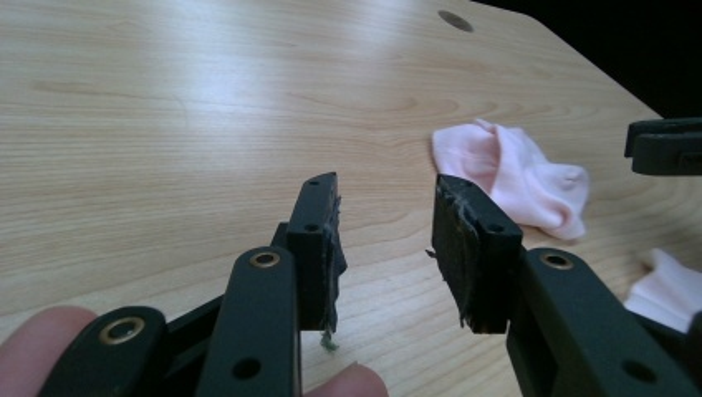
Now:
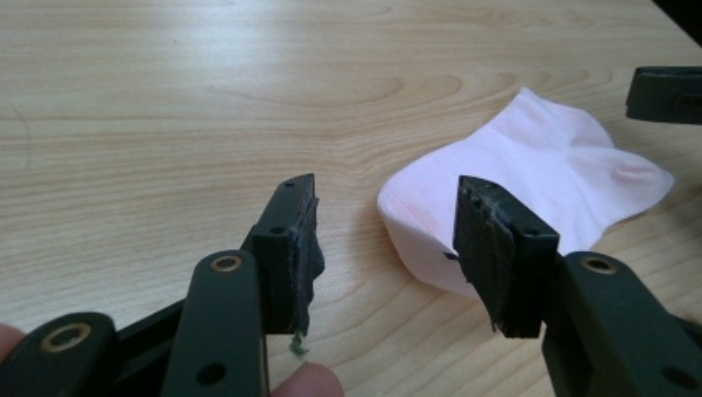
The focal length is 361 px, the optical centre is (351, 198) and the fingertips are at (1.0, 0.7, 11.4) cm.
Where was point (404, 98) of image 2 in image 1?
[418, 110]
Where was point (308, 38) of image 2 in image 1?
[347, 69]
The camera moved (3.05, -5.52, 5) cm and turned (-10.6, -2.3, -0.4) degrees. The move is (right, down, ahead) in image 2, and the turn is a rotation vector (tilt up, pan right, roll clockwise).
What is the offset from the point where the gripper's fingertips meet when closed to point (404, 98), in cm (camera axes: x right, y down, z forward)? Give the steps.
In image 1: (418, 110)
Lens distortion: small
With the camera's turn undone = (418, 110) rotated by (10.6, 2.3, 0.4) degrees = (439, 34)
Shift in y = 34 - 98 = -64 px
Pixels from centre = 34 - 198 = -164 px
Depth = (focal length * move down - pixels from centre * move ahead) / shift = (361 * (-5.52) - (-164) * 5) / (-64) = (-1992.72 - (-820)) / (-64) = -1172.72 / (-64) = 18.3 cm
Right of the camera = (x - centre x) * depth / focal length = (404 - 351) * 18.3 / 361 = 2.7 cm
Down from the camera = (y - centre y) * depth / focal length = (98 - 198) * 18.3 / 361 = -5.1 cm
Offset = (right, down, depth) - fingertips = (2.7, -5.1, 18.3) - (1.0, 0.7, 11.4) = (1.7, -5.8, 6.9) cm
Between the fingers? no
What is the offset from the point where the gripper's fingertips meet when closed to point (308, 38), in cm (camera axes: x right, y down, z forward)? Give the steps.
In image 1: (347, 69)
Lens distortion: small
With the camera's turn undone = (347, 69) rotated by (10.6, 2.3, 0.4) degrees = (363, -13)
Shift in x = 363 - 308 = 55 px
Pixels from centre = 363 - 351 = 12 px
Depth = (focal length * move right - pixels from centre * move ahead) / shift = (361 * 3.05 - 12 * 5) / 55 = (1101.05 - 60) / 55 = 1041.05 / 55 = 18.9 cm
Right of the camera = (x - centre x) * depth / focal length = (308 - 351) * 18.9 / 361 = -2.3 cm
Down from the camera = (y - centre y) * depth / focal length = (38 - 198) * 18.9 / 361 = -8.4 cm
Offset = (right, down, depth) - fingertips = (-2.3, -8.4, 18.9) - (1.0, 0.7, 11.4) = (-3.3, -9.1, 7.5) cm
Between the fingers? no
